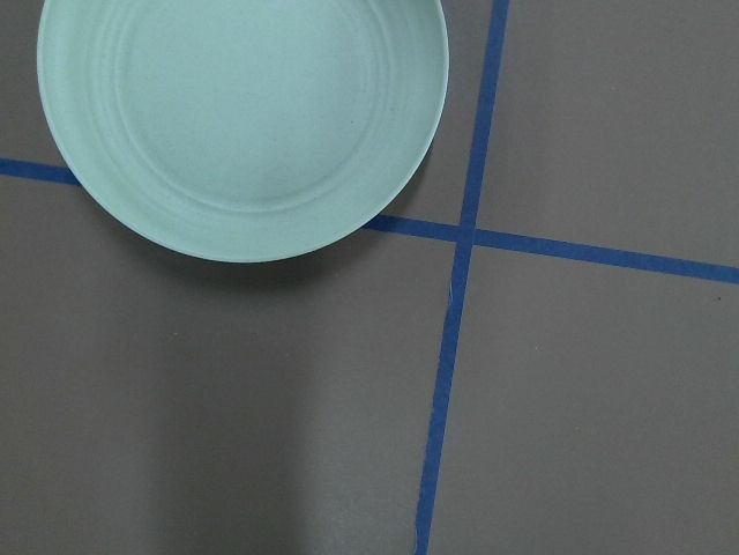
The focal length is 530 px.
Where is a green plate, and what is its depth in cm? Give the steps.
Location: (244, 116)
Edges: (51, 131), (435, 131)
Size in the image = 435 - 51 = 384 px
Real size ≈ 21.5 cm
Distance from the camera = focal length · real size / size in the image = 530 · 21.5 / 384 = 29.7 cm
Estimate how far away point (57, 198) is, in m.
0.326
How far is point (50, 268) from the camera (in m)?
0.327
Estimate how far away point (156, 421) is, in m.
0.330
